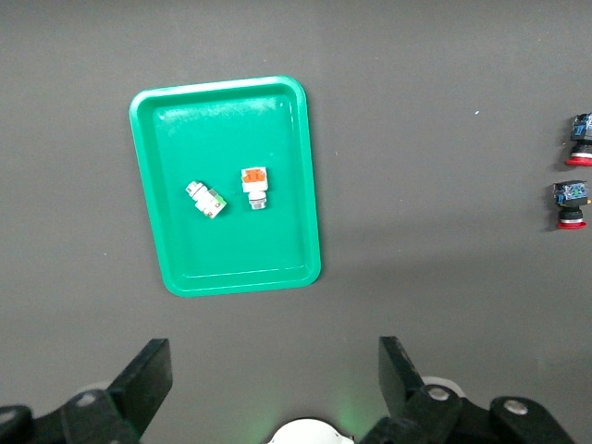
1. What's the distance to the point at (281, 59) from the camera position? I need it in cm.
approx. 53.6cm
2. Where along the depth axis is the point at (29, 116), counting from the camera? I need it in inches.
approx. 21.8in
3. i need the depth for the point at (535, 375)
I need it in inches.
approx. 26.5in
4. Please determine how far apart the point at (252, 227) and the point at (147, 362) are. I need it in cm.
approx. 47.3cm
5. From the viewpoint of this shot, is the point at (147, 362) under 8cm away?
no
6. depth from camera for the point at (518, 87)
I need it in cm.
approx. 54.6cm
